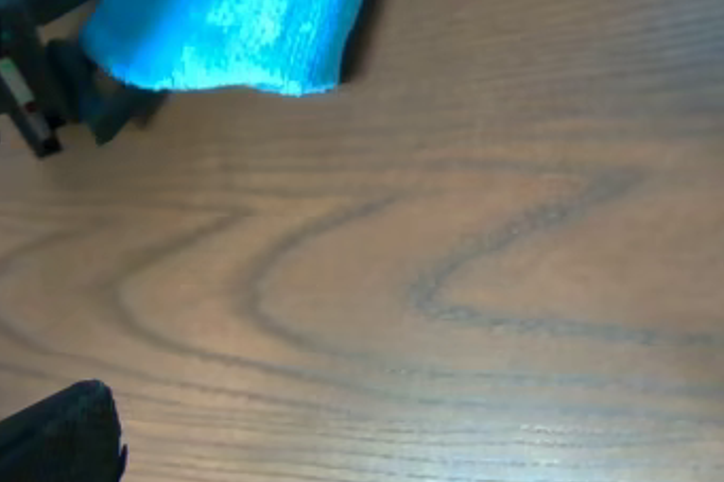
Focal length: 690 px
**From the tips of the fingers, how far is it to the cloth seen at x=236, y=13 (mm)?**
282

